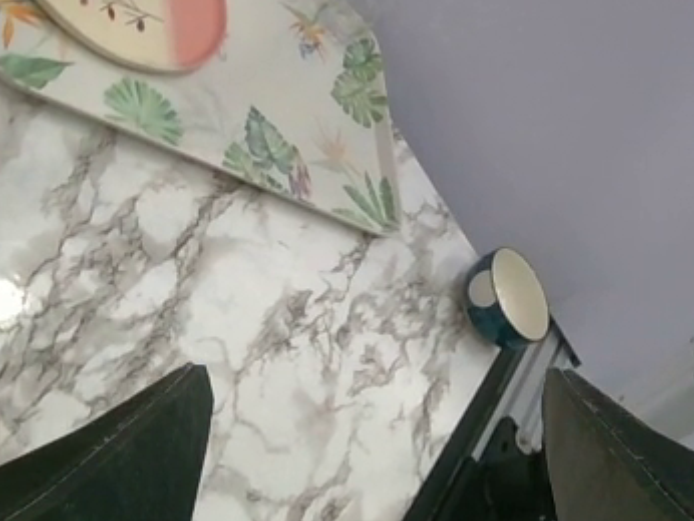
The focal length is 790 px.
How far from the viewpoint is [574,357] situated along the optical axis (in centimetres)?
104.5

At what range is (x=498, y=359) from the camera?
913 millimetres

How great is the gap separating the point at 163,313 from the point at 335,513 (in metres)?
0.215

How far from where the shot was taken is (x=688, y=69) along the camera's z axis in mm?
828

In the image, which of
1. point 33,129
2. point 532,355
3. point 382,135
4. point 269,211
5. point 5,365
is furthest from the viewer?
point 532,355

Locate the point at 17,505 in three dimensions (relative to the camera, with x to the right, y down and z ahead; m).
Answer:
(-0.035, 0.026, 0.085)

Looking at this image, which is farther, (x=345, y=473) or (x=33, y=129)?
(x=345, y=473)

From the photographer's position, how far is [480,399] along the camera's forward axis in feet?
2.798

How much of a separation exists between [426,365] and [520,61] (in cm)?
37.3

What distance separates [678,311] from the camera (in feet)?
3.124

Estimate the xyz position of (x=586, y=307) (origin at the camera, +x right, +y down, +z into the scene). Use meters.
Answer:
(0.312, 0.061, 1.001)

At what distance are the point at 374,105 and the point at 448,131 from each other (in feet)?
0.380

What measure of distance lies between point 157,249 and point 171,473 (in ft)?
1.650

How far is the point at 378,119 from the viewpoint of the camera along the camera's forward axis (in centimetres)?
90.6

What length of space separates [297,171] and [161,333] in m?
0.244

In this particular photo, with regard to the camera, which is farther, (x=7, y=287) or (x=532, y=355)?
(x=532, y=355)

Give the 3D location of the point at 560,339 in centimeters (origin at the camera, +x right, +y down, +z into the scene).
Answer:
(28.8, 10.7, 103.7)

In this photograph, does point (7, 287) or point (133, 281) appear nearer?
point (7, 287)

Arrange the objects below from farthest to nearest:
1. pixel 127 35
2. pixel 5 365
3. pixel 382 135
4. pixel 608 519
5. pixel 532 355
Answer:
pixel 532 355, pixel 382 135, pixel 127 35, pixel 5 365, pixel 608 519

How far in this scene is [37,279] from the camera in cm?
53.4

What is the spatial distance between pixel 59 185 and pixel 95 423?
1.621ft

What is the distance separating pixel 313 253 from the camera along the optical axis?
2.450ft

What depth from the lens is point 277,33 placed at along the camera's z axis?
0.829 m
